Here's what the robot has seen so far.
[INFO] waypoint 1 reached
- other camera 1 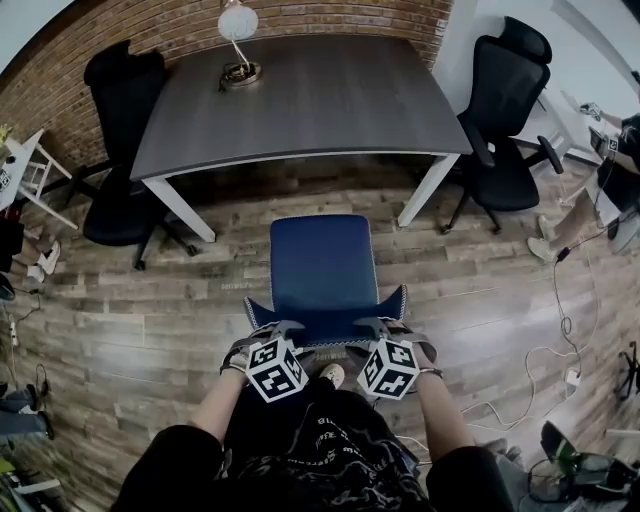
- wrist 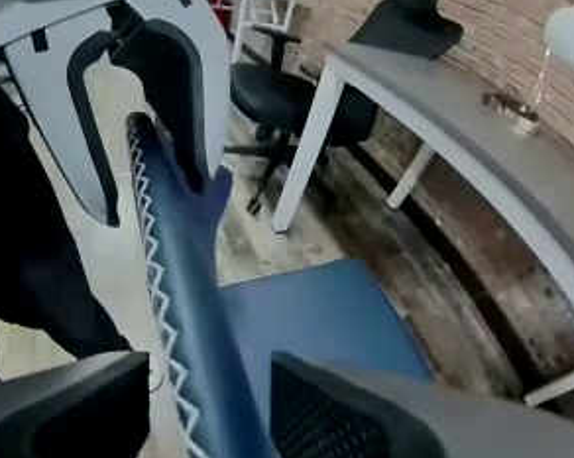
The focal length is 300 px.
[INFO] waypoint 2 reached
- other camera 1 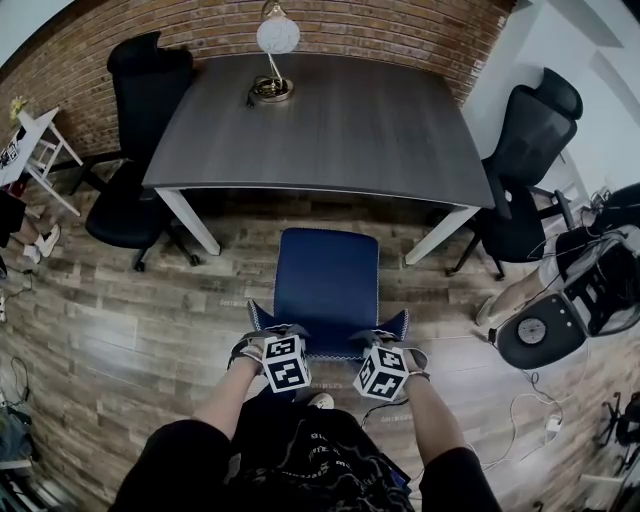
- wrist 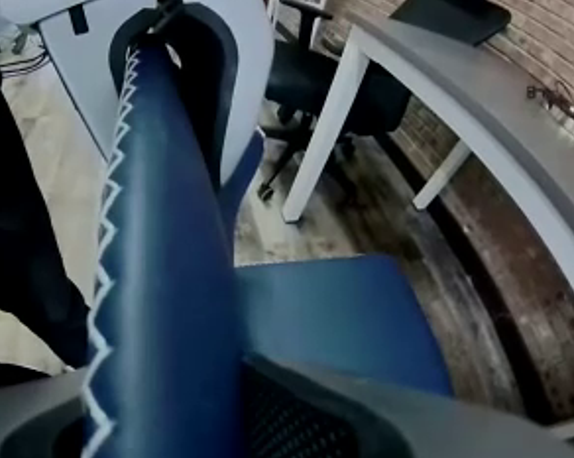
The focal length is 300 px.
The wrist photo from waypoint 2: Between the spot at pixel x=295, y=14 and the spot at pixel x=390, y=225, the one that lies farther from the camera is the spot at pixel x=295, y=14.
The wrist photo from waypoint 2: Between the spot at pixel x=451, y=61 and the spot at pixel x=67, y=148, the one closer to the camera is the spot at pixel x=451, y=61.
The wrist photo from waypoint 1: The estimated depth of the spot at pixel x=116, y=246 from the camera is 0.94 metres.
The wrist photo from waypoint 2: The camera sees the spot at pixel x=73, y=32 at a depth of 0.08 metres.
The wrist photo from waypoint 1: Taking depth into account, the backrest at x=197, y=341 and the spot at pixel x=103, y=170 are 0.09 metres apart.
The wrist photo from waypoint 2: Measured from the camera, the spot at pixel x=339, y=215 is 1.25 metres away.
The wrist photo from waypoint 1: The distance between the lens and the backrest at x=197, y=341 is 0.08 metres.
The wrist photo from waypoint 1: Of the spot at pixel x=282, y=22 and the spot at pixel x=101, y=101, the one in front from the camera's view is the spot at pixel x=101, y=101.
